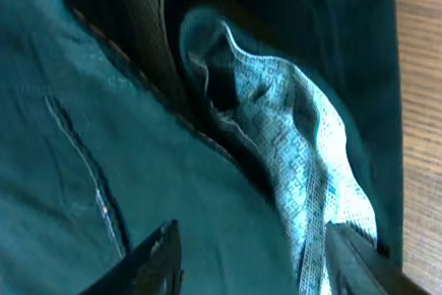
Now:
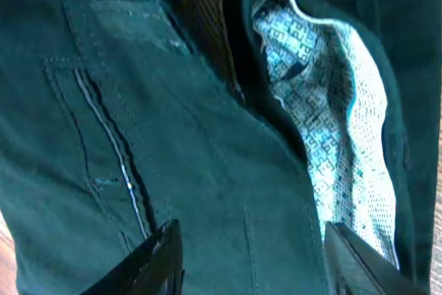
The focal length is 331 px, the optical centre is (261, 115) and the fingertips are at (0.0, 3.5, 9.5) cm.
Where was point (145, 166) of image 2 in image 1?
[119, 190]
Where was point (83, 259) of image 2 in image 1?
[62, 283]
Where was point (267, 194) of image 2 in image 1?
[235, 221]
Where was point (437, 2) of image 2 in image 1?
[392, 28]
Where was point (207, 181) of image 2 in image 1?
[180, 205]
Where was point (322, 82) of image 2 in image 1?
[287, 102]
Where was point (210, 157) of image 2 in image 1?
[180, 182]
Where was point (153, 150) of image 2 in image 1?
[124, 174]
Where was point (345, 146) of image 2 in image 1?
[316, 164]
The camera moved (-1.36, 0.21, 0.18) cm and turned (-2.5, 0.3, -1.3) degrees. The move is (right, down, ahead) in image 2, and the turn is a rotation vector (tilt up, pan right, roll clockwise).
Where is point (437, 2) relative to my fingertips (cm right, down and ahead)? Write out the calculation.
In image 1: (392, 28)
Lens distortion: small
With the camera's turn undone = (392, 28) rotated by (2.5, -0.3, 1.3) degrees = (394, 16)
Shift in x = 394 - 437 = -43 px
Pixels from centre = 394 - 261 = 133 px
Depth = (focal length * move right - pixels from centre * move ahead) / shift = (331 * (-1.36) - 133 * 0.18) / (-43) = (-450.16 - 23.94) / (-43) = -474.1 / (-43) = 11.0 cm
Right of the camera = (x - centre x) * depth / focal length = (437 - 261) * 11.0 / 331 = 5.8 cm
Down from the camera = (y - centre y) * depth / focal length = (2 - 115) * 11.0 / 331 = -3.8 cm
From the fingertips = (right, down, depth) - fingertips = (5.8, -3.8, 11.0) - (0.0, 3.5, 9.5) = (5.8, -7.3, 1.5) cm
Between the fingers? no
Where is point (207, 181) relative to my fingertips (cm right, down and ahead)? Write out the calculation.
In image 1: (180, 205)
Lens distortion: small
With the camera's turn undone = (180, 205) rotated by (2.5, -0.3, 1.3) degrees = (177, 188)
Shift in x = 177 - 207 = -30 px
Pixels from centre = 177 - 261 = -84 px
Depth = (focal length * move right - pixels from centre * move ahead) / shift = (331 * (-1.36) - (-84) * 0.18) / (-30) = (-450.16 - (-15.12)) / (-30) = -435.04 / (-30) = 14.5 cm
Right of the camera = (x - centre x) * depth / focal length = (207 - 261) * 14.5 / 331 = -2.4 cm
Down from the camera = (y - centre y) * depth / focal length = (181 - 115) * 14.5 / 331 = 2.9 cm
From the fingertips = (right, down, depth) - fingertips = (-2.4, 2.9, 14.5) - (0.0, 3.5, 9.5) = (-2.4, -0.6, 5.0) cm
Between the fingers? no
